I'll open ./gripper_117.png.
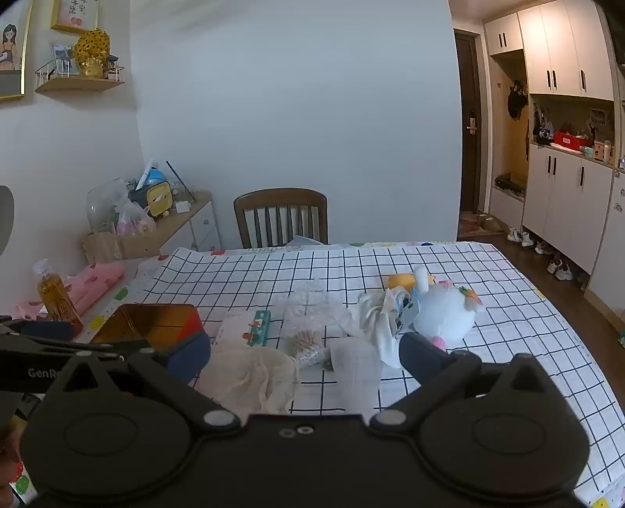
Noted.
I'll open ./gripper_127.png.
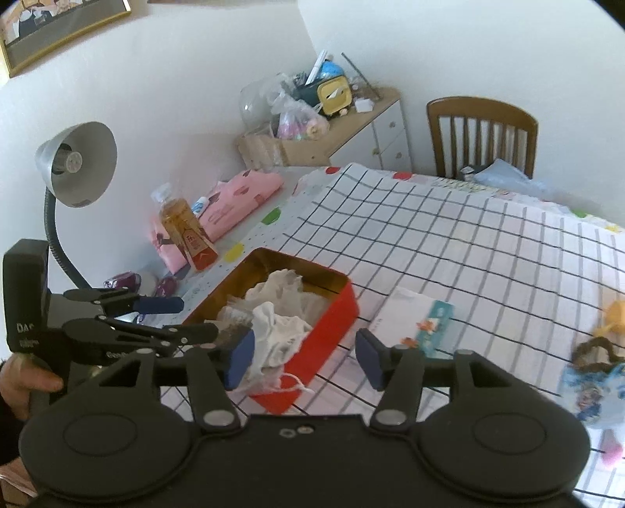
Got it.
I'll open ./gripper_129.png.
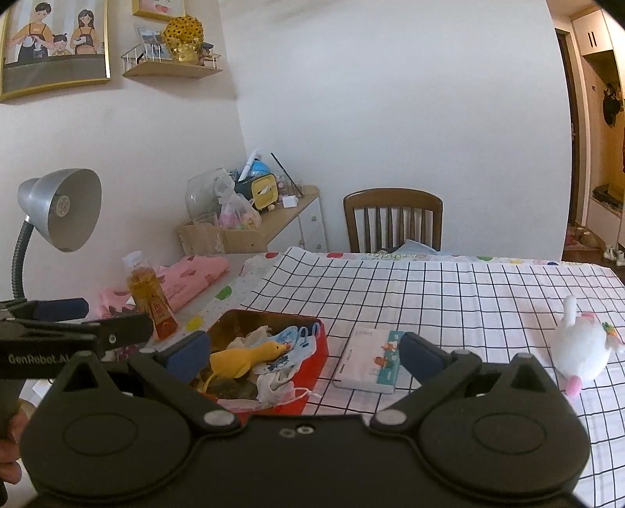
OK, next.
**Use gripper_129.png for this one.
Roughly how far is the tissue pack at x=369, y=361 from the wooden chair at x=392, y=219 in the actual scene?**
They're about 0.986 m apart.

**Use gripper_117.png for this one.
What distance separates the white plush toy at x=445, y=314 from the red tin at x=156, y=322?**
Looks like 0.498 m.

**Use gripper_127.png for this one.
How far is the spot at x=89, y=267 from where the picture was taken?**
The camera is 0.623 m from the spot at x=89, y=267.

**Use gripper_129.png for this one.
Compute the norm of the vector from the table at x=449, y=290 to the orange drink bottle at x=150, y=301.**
~0.592 m

